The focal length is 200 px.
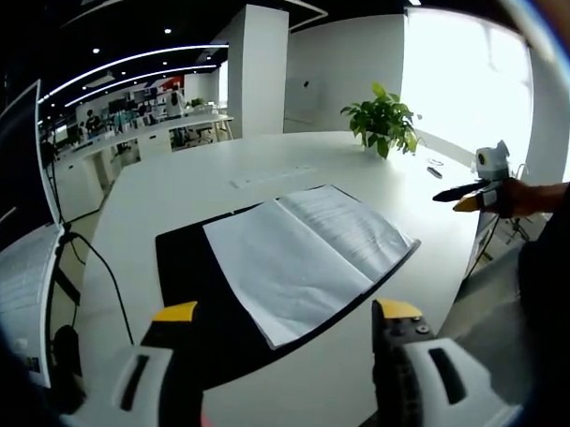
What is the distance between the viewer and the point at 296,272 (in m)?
0.30

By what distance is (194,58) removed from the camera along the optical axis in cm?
457.7

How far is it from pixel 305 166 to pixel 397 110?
550mm

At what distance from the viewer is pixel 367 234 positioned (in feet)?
1.23

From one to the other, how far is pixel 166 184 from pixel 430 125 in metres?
2.65

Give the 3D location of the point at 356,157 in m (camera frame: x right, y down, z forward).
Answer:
(0.333, -0.260, 0.853)

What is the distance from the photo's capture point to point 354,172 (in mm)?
685

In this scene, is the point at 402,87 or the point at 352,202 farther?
the point at 402,87

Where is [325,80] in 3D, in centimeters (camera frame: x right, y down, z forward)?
(65.5, -216.7, 263.0)

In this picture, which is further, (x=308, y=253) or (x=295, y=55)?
(x=295, y=55)

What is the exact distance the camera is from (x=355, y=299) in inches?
10.35

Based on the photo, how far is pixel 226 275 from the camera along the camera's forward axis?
0.29 metres

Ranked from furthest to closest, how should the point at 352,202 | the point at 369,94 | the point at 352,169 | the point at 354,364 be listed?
the point at 369,94, the point at 352,169, the point at 352,202, the point at 354,364

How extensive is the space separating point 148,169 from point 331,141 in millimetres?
987

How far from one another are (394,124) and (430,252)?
617mm

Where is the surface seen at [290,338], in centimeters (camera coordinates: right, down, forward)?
(0.6, 15.6, 21.2)

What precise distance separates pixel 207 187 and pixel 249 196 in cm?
14.5

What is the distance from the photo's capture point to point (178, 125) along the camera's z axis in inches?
75.12

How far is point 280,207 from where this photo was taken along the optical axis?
0.45 meters

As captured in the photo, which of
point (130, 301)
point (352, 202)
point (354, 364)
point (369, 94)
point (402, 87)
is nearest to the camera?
point (354, 364)

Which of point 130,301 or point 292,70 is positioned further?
point 292,70

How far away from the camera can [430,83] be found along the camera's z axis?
1.50m

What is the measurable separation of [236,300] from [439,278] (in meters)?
0.37
